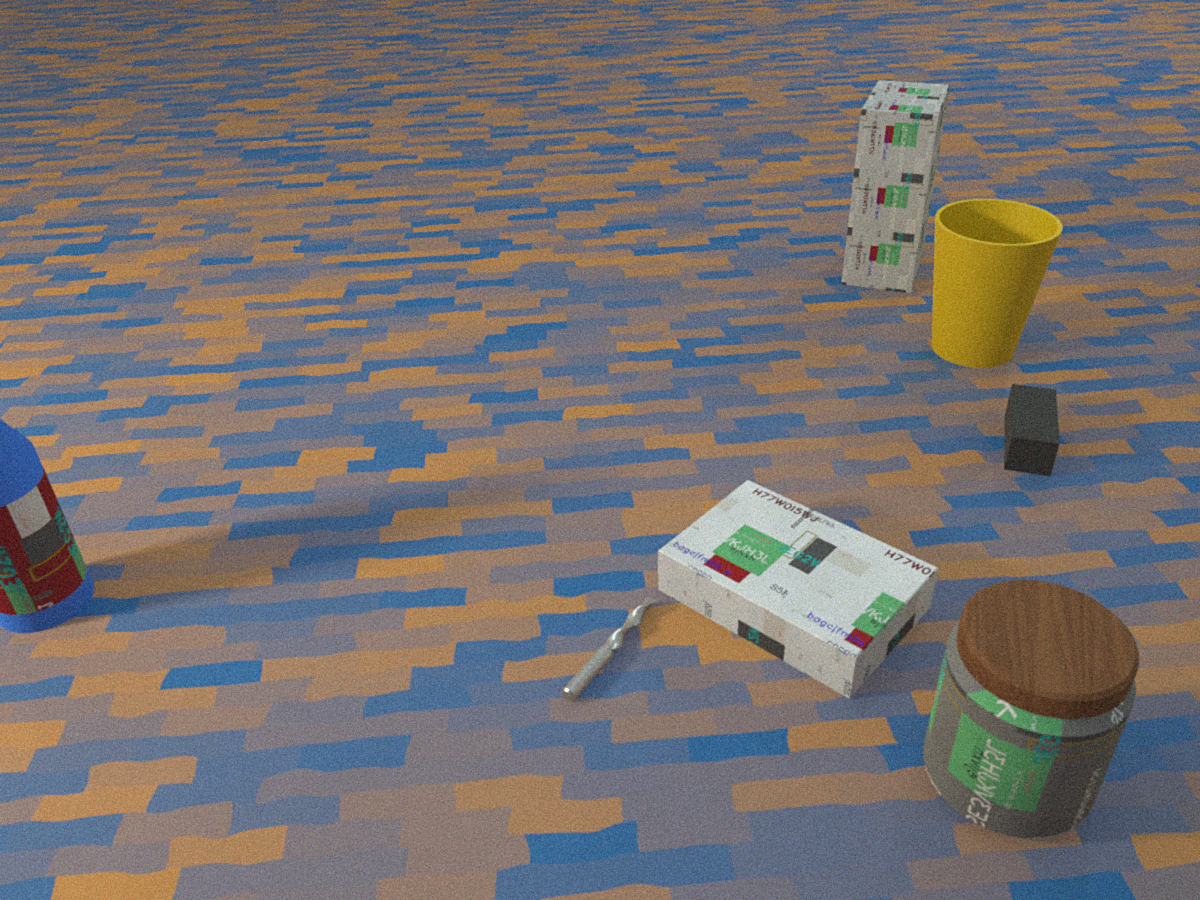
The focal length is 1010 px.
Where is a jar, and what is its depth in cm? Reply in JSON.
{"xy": [1030, 707], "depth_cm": 41.5}
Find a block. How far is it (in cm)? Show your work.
Location: (1031, 430)
Opposite edges: (1005, 427), (1058, 433)
Size in pixels = √((1058 - 1005)² + (433 - 427)²) = 53 px
Physical size ≈ 3.4 cm
Depth = focal length · physical size / size in pixels = 1010 · 3.4 / 53 = 64.8 cm
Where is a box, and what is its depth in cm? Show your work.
Location: (798, 584)
Opposite edges: (697, 521), (902, 638)
Size in pixels = √((902 - 697)² + (638 - 521)²) = 236 px
Physical size ≈ 13.4 cm
Depth = focal length · physical size / size in pixels = 1010 · 13.4 / 236 = 57.3 cm
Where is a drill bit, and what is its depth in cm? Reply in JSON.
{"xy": [605, 653], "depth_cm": 55.4}
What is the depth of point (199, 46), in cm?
180.5
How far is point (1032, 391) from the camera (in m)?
0.722
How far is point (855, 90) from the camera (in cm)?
144.2
